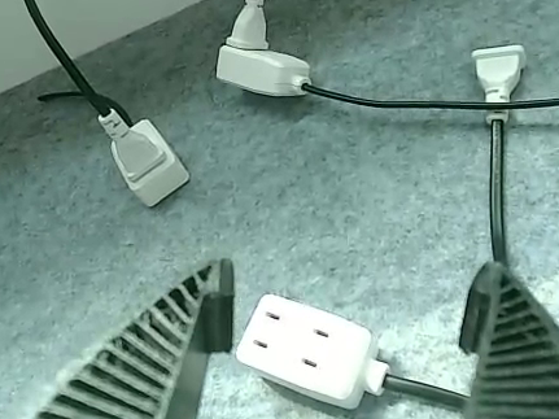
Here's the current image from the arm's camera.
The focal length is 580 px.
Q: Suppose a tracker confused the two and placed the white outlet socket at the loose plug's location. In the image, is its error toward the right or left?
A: Right.
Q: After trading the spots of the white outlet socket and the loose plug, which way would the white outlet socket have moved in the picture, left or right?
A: Right.
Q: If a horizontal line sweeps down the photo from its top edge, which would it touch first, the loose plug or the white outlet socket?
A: The loose plug.
